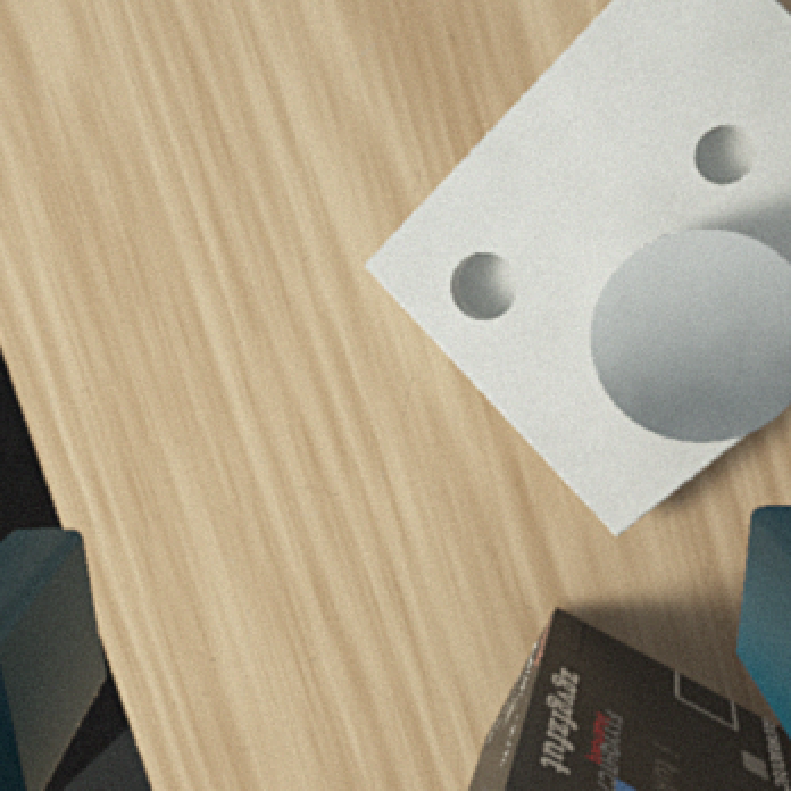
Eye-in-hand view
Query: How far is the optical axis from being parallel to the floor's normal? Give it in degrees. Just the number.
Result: 21
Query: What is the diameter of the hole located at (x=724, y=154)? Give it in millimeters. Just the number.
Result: 11
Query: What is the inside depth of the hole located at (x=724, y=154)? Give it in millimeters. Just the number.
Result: 6
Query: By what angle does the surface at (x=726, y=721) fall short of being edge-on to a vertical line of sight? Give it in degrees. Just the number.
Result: 0
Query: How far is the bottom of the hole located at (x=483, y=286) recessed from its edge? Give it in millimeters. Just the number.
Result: 8
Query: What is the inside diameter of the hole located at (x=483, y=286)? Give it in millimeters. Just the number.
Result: 14
